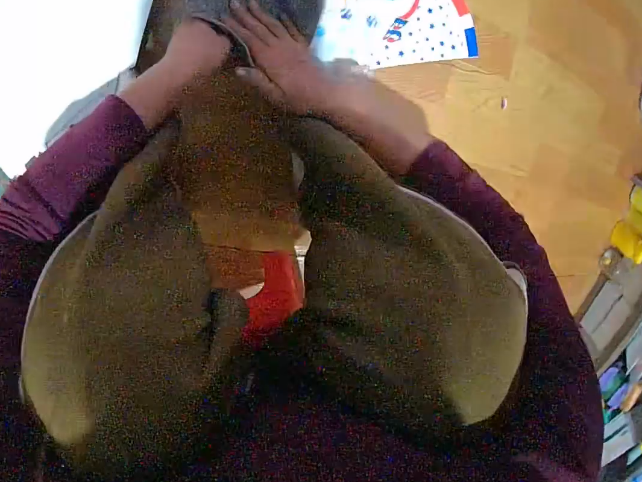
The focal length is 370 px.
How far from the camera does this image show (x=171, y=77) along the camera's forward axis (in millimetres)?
300

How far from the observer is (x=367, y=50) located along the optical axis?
18.08 inches

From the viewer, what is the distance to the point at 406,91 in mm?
523

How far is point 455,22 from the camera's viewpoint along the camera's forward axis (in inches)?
18.20
